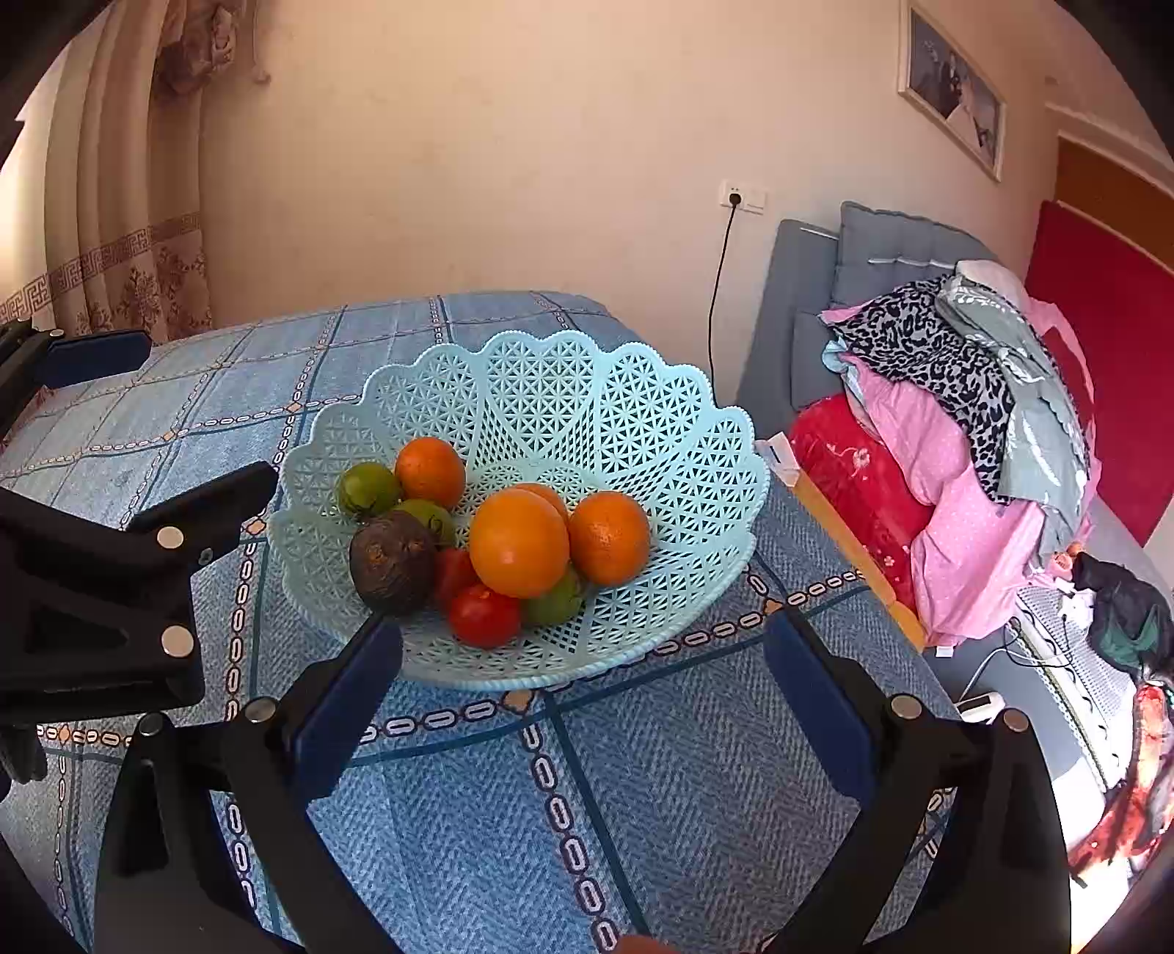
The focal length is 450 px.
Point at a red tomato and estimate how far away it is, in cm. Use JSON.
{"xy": [485, 615], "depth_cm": 15.2}
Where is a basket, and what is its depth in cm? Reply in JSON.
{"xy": [588, 382], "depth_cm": 26.7}
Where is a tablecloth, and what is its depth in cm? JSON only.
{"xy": [661, 808], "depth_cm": 12.3}
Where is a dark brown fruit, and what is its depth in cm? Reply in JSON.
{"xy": [393, 562], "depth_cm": 15.3}
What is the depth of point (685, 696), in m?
0.16
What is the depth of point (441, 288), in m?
1.09
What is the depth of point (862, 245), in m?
1.08
